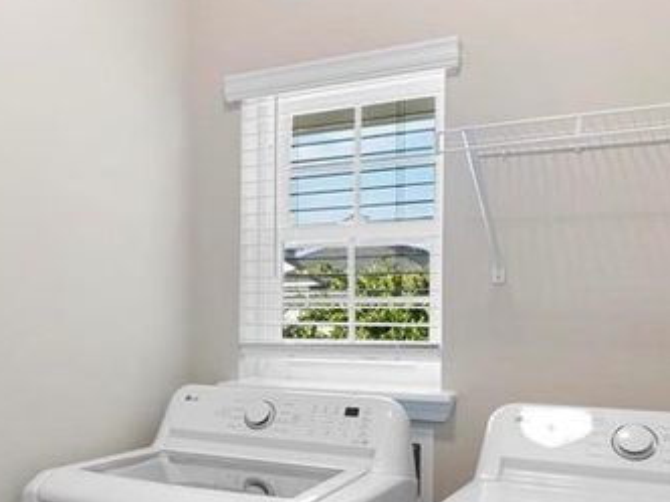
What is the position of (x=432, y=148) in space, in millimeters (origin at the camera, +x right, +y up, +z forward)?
(233, 259, 2332)

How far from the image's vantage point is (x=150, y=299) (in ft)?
7.57

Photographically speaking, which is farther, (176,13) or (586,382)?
(176,13)

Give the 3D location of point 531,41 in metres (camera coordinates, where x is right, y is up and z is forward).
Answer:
(0.44, 0.49, 2.20)

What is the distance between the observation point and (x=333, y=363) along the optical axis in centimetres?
237

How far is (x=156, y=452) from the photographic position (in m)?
2.08

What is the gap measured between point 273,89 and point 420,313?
743 mm

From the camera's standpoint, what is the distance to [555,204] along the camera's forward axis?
215cm

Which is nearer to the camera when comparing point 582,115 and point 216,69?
point 582,115

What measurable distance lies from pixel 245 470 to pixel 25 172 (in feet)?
2.89

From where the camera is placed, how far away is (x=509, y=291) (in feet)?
7.13

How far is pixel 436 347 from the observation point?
2.27 m

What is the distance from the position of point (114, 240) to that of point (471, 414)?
100cm

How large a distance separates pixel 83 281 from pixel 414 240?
2.90ft

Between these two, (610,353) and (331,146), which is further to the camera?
(331,146)

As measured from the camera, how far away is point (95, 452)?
80.5 inches

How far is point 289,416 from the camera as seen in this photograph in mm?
2065

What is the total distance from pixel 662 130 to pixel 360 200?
2.45 ft

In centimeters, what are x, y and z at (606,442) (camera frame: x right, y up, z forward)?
(53, -40, 183)

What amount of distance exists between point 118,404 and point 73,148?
67cm

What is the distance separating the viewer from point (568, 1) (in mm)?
2179
